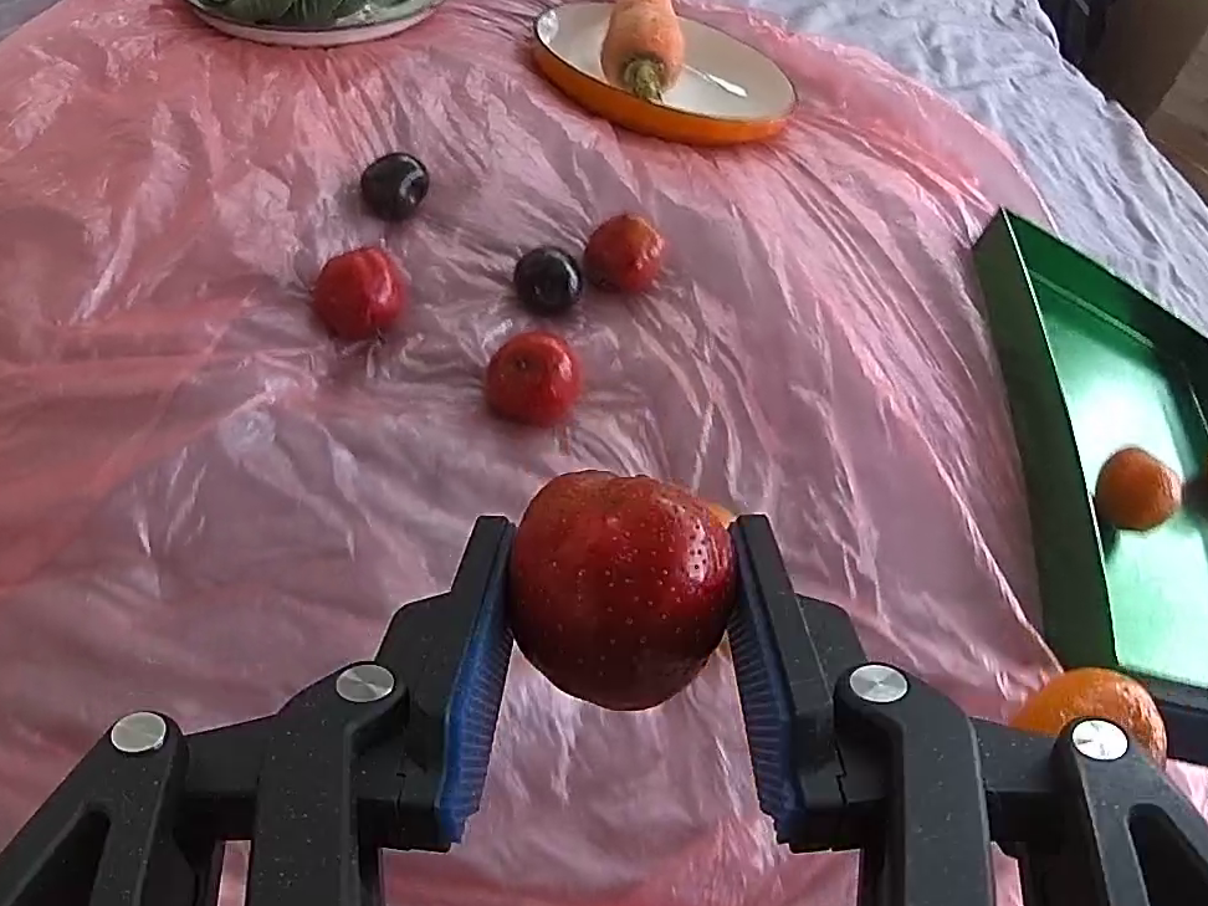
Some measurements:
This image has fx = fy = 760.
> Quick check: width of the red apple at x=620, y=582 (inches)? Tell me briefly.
Just about 1.2 inches.
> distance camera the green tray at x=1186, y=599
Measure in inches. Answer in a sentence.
It's about 11.5 inches away.
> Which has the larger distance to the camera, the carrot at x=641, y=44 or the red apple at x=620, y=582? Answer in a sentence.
The carrot is more distant.
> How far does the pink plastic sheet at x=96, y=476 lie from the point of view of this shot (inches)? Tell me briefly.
About 7.3 inches.
